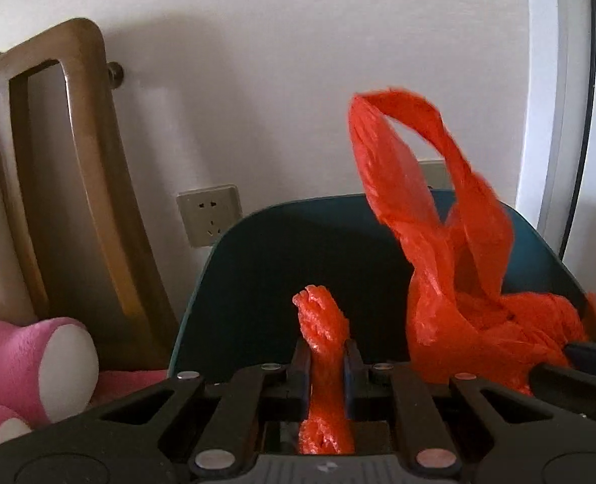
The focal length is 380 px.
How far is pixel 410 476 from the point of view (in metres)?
0.052

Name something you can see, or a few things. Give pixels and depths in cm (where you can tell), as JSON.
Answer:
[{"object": "red plastic trash bag", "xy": [461, 286]}, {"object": "wall socket", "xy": [210, 215], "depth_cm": 47.4}, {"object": "pink plush toy", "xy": [3, 386]}]

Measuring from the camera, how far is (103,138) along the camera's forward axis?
33.6 centimetres

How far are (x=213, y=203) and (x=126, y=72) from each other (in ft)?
0.656

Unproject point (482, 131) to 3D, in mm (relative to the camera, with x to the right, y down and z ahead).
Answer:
(227, -141, 414)

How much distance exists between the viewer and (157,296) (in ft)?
1.423

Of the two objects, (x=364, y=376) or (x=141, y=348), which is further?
(x=141, y=348)

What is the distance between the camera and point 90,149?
1.089 feet

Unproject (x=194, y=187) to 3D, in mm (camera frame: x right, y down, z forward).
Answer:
(-130, -68, 455)

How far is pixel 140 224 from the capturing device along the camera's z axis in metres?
0.401

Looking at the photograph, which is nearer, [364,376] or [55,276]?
[364,376]

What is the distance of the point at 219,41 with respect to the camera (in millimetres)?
363

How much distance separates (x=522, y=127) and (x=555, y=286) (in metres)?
0.319

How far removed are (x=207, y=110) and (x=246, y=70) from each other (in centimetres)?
6.4

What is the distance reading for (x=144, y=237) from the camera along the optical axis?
1.344 feet

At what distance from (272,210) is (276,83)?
18.5 centimetres

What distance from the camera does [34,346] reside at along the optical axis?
32.7 centimetres
